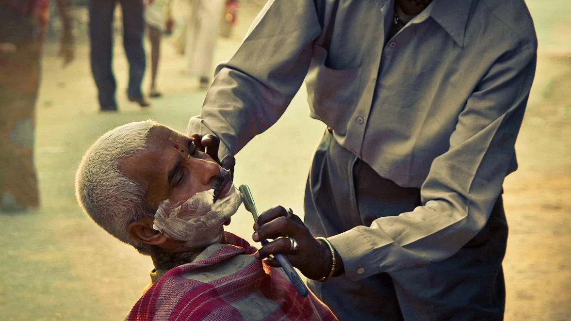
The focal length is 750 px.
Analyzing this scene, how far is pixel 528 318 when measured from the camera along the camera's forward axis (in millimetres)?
3741

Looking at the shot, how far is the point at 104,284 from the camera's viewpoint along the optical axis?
3622 millimetres

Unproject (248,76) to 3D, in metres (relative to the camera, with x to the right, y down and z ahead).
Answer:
(-0.10, -0.23, 2.08)

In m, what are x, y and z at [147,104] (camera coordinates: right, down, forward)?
(-1.24, -0.51, 6.70)

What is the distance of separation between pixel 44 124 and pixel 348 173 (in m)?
3.91

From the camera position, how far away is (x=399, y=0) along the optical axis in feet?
6.96

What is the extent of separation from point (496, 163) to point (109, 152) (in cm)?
97

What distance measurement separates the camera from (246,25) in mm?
9357

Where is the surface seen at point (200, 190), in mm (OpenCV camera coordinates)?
(-196, 70, 1717)

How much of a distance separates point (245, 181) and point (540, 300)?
91.0 inches

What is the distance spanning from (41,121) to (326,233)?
3834 millimetres

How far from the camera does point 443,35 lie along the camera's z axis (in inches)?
80.9

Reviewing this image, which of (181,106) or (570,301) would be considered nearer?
(570,301)

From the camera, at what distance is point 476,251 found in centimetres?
224

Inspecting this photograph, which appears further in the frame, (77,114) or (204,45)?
(204,45)

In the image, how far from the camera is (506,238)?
2335 mm

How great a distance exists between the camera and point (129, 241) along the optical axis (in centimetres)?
174

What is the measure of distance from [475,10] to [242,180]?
3563 millimetres

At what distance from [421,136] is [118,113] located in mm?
4577

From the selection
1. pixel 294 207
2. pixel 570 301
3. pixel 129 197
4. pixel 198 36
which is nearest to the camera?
pixel 129 197

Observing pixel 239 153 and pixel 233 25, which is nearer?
pixel 239 153

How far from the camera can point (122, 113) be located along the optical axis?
6324 millimetres

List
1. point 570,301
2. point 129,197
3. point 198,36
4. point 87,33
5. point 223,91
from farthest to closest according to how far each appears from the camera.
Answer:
point 198,36 → point 87,33 → point 570,301 → point 223,91 → point 129,197
